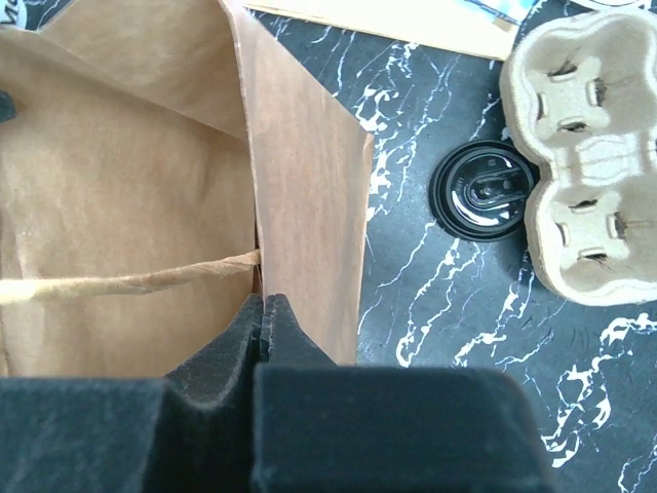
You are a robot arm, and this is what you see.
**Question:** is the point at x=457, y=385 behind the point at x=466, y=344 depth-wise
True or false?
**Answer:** False.

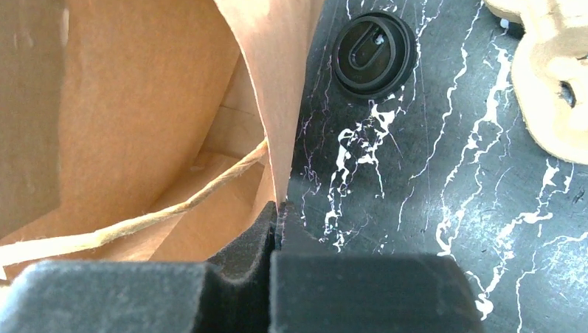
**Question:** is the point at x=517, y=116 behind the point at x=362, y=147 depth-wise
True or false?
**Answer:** False.

